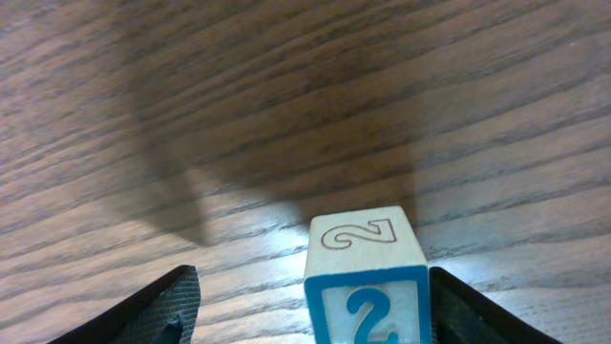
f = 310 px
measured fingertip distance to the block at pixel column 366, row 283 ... 3 cm.
